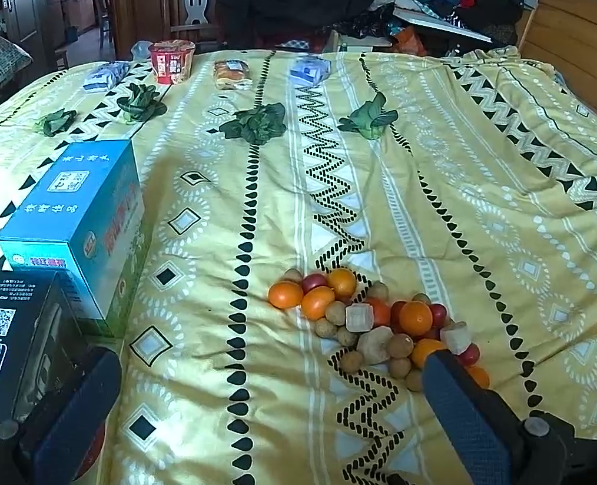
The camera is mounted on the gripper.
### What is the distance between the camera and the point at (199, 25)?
163.6 centimetres

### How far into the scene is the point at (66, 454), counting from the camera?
5.9 centimetres

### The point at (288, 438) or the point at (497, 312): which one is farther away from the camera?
The point at (497, 312)

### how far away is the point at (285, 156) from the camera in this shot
64.3 centimetres

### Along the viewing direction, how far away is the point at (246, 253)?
45.1 centimetres

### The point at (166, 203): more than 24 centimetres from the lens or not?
Yes

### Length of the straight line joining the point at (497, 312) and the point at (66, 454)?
45.3 centimetres

